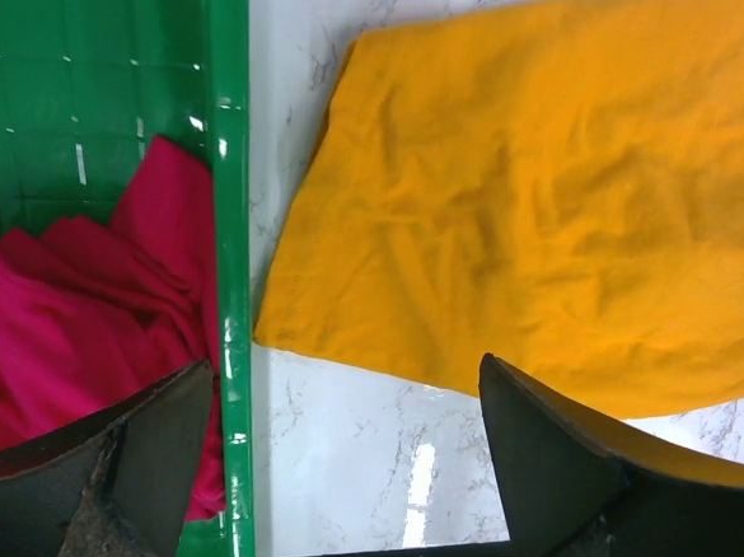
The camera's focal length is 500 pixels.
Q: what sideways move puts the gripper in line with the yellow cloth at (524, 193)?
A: Right by 8.6 cm
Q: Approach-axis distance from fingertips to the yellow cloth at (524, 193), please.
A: 11.3 cm
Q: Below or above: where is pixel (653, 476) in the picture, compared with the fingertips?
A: Below
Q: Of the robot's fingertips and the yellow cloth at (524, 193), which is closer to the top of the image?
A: The yellow cloth at (524, 193)
